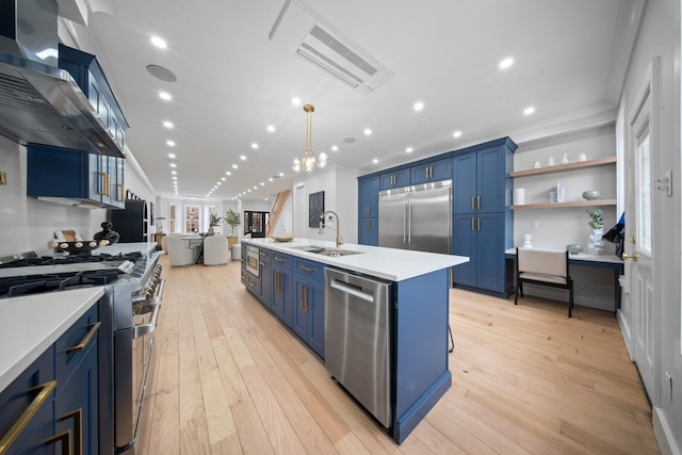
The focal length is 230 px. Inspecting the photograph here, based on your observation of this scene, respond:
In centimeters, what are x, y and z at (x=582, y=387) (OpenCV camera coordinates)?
(173, 115, 161)

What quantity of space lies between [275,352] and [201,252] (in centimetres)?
571

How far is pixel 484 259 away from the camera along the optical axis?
12.0ft

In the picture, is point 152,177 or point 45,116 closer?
point 45,116

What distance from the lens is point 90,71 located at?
1.63m

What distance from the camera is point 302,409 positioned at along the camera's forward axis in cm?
142

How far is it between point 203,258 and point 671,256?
788 centimetres

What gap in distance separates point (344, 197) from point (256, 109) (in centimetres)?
326

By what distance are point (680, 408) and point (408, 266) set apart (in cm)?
128

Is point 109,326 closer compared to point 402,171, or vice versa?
point 109,326

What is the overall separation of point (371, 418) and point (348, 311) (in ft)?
2.10

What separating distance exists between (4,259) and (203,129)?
2.94 metres

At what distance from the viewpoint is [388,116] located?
3.25 m

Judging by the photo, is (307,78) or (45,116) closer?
(45,116)

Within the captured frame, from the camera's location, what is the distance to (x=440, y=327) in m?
1.57

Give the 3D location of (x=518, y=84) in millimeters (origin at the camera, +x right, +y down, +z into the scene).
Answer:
(1947, -1567, 2471)

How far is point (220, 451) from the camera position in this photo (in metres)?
1.17

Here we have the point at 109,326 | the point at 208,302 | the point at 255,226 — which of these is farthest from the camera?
the point at 255,226

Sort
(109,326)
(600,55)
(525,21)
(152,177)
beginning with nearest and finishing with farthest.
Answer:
1. (109,326)
2. (525,21)
3. (600,55)
4. (152,177)

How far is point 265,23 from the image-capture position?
5.69 feet

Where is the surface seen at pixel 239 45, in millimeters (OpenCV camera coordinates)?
(-880, -1576, 1948)

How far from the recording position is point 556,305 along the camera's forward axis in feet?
10.6

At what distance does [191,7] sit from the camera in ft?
5.28
